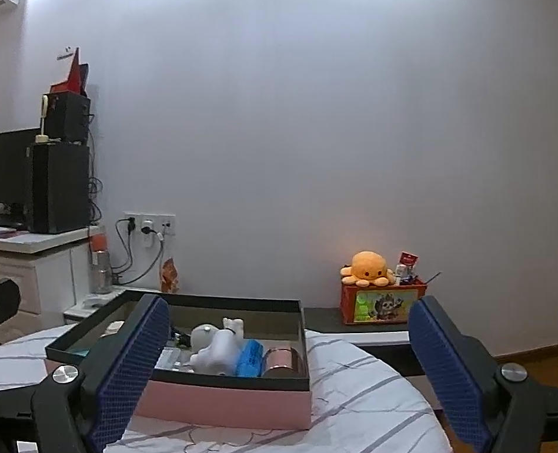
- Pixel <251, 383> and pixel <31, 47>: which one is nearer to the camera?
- Of pixel <251, 383> and pixel <31, 47>, the lower depth value goes to pixel <251, 383>.
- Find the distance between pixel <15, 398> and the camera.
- Seen from the camera, pixel <15, 398> lies at a depth of 0.06 m.
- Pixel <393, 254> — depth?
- The depth of pixel <393, 254> is 1.54 m.
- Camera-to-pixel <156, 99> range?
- Looking through the camera, pixel <156, 99> is about 1.49 m away.
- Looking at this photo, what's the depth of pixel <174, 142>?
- Relative to the camera, pixel <174, 142> sits at a depth of 1.51 m.
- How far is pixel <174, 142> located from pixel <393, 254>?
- Measured in 3D, the distance from pixel <174, 142> to pixel <393, 254> is 1.08 m.
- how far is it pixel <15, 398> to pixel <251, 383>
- The actual distance between pixel <15, 398> and pixel <251, 383> is close to 0.26 m.
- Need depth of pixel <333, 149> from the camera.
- Seen from the camera, pixel <333, 149> lies at a depth of 1.50 m.
